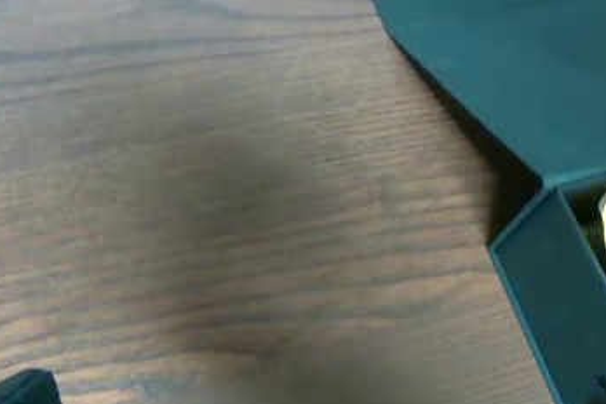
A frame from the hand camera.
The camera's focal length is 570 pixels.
What's the sideways direction that gets the gripper clear of the box at 603,79?
left
If we drive the gripper forward 4 inches, do the fingertips go past the point where they'd be even with the box at 603,79? Write 1 for yes and 0 for no.
0
